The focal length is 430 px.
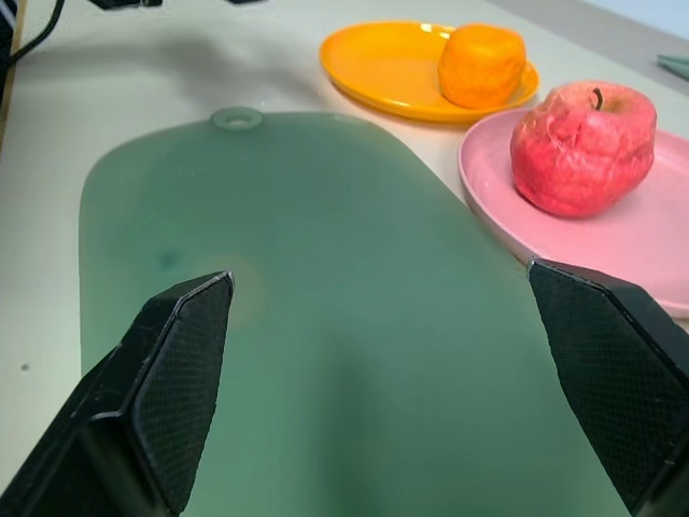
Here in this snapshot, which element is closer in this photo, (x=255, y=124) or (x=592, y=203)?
(x=592, y=203)

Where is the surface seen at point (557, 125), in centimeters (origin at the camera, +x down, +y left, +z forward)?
(-7.5, -12.3, 23.8)

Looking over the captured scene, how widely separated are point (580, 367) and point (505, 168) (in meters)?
0.249

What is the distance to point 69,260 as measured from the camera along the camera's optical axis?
21.8cm

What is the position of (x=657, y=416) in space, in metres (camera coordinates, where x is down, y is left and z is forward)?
(0.023, -0.047, 0.061)

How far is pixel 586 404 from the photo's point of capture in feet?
0.257

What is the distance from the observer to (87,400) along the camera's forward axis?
0.191 feet

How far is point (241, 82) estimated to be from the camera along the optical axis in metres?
0.383

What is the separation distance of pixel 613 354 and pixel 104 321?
19.7 centimetres

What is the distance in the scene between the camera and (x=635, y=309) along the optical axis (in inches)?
2.75

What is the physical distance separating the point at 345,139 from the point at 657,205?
21.7 cm

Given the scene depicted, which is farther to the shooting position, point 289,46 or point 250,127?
point 289,46

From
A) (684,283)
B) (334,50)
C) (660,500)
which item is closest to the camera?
(660,500)

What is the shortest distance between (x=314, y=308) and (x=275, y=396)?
4.9 cm

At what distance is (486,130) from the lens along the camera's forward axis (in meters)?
0.324

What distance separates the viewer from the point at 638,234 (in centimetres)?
25.4

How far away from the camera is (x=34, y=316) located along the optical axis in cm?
19.4

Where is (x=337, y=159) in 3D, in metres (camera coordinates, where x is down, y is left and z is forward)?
(-0.070, 0.001, 0.301)

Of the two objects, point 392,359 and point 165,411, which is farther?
point 392,359

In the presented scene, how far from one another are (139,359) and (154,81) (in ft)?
1.238

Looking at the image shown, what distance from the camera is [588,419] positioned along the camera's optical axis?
3.06 inches

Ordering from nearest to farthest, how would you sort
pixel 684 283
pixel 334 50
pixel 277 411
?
pixel 277 411 → pixel 684 283 → pixel 334 50

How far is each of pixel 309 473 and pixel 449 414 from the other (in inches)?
2.36
